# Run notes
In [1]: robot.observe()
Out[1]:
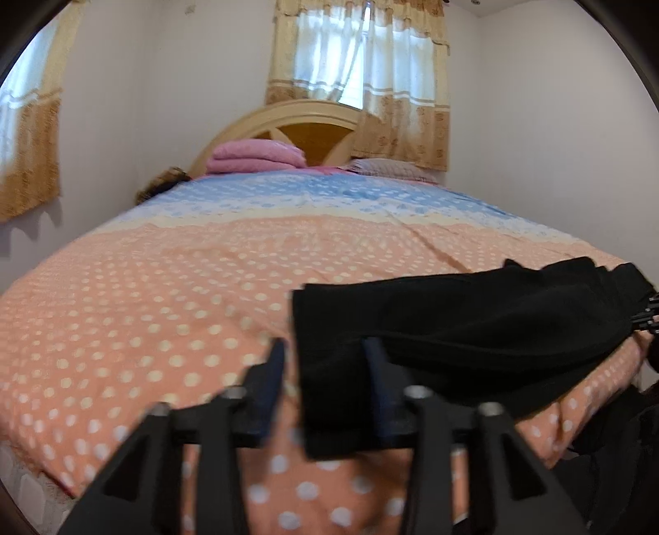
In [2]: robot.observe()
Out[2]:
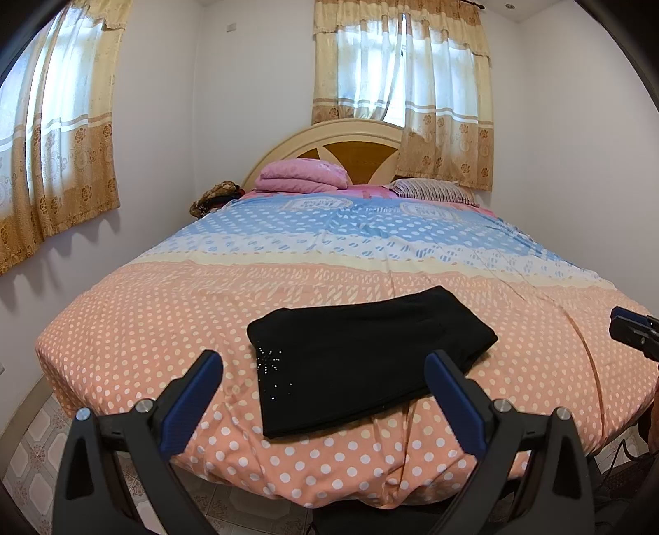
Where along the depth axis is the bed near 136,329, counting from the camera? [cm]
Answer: Maybe 33.6 cm.
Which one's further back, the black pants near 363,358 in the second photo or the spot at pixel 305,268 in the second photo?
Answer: The spot at pixel 305,268 in the second photo is more distant.
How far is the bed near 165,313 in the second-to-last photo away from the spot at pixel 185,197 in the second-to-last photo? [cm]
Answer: Close to 63.5 cm.
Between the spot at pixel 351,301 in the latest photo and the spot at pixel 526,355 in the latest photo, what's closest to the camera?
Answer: the spot at pixel 526,355 in the latest photo
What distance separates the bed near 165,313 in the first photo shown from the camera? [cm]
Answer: Approximately 17.7 cm.
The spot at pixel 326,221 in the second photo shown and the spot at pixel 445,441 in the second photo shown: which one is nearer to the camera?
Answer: The spot at pixel 445,441 in the second photo shown sits closer.
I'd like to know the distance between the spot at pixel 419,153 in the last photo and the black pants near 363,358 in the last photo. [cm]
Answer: 183.7 cm
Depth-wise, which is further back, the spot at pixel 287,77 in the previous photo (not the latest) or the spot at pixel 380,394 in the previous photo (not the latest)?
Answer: It would be the spot at pixel 287,77 in the previous photo (not the latest).
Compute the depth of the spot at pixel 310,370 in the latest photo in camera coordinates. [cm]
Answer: 25.6 cm.
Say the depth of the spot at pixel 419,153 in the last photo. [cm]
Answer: Roughly 161.6 cm.
